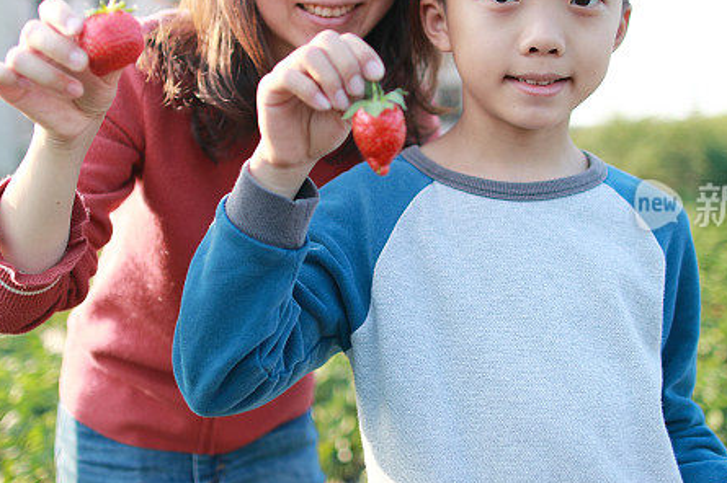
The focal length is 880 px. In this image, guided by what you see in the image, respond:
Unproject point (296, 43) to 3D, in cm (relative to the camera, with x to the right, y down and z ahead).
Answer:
(-11, -32, 140)

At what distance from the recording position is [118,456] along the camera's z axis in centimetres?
163

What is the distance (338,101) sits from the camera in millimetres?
942

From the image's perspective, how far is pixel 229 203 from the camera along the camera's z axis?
102cm

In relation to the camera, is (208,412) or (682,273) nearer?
(208,412)

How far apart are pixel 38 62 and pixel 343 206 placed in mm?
443

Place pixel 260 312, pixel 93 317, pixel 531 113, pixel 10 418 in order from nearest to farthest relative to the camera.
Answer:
pixel 260 312 < pixel 531 113 < pixel 93 317 < pixel 10 418

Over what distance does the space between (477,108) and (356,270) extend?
31 centimetres

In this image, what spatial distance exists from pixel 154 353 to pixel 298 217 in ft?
2.38

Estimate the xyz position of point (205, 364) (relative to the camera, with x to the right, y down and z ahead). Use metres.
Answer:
(-0.19, 0.14, 1.04)

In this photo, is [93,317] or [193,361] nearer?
[193,361]

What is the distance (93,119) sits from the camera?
1180 millimetres

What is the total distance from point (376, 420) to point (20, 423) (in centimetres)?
322

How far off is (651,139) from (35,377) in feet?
48.6

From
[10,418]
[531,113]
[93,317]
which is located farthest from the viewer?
[10,418]

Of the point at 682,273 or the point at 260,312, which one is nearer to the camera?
the point at 260,312

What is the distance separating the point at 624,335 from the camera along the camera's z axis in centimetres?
123

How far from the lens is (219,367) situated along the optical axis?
3.35 feet

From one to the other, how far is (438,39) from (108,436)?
3.09ft

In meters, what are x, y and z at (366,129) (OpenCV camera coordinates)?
(0.00, -0.13, 1.02)

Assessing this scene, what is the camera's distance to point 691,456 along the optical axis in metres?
1.35

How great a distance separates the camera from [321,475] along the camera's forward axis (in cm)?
194

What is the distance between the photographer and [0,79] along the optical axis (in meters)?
1.04
